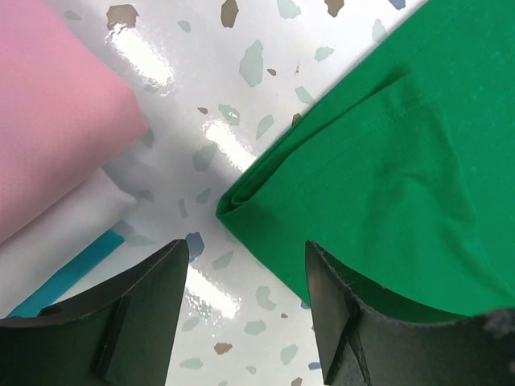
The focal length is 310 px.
- Of the left or right border of the picture, which does the white cloth at (45, 245) sit away from?
- Right.
- Which way should the gripper drift, left or right, to bump into the green cloth at (394, 174)?
- Right.
